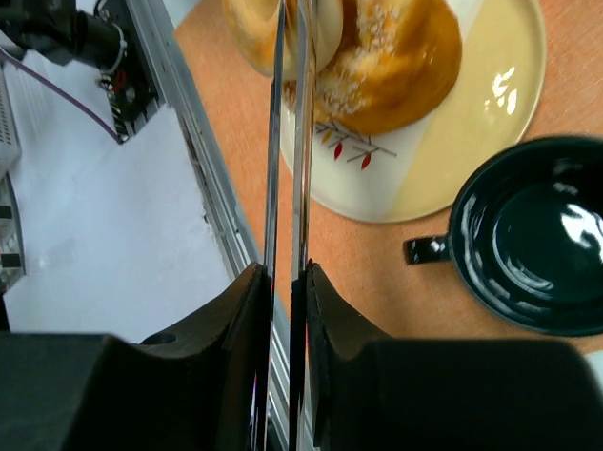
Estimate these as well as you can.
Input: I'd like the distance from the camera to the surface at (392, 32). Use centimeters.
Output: around 20.4 centimeters
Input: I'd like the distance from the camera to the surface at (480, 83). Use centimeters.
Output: around 25.1 centimeters
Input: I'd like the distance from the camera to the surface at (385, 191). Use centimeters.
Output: around 28.8 centimeters
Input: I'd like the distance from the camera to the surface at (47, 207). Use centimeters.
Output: around 64.6 centimeters
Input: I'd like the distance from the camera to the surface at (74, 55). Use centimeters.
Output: around 45.9 centimeters
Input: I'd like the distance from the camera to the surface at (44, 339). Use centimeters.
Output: around 3.4 centimeters
